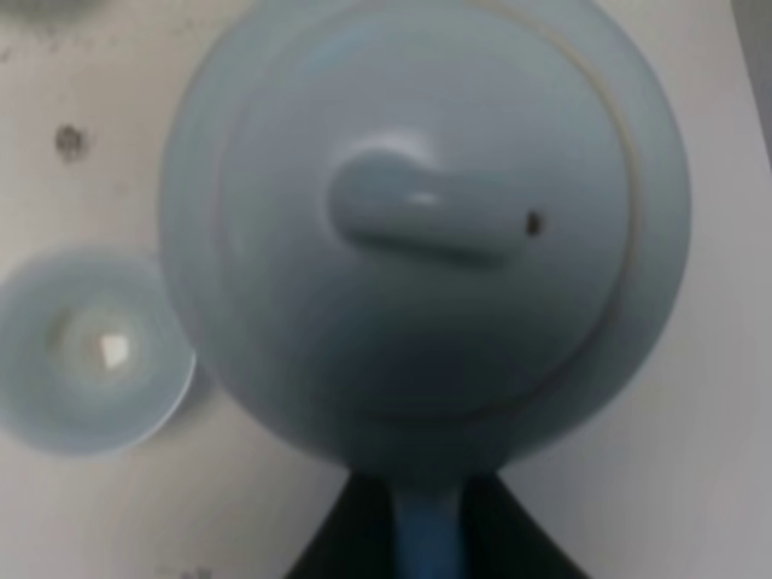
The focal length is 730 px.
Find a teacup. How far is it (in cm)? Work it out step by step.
Pixel: (91, 350)
Endpoints: (97, 252), (97, 451)
Size in the image = 451 - 252 = 199 px
Real size: about 5.9 cm
Depth = focal length * real size / size in the image = 730 * 5.9 / 199 = 21.6 cm
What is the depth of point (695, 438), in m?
0.301
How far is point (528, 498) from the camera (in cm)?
27.8
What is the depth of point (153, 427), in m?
0.216
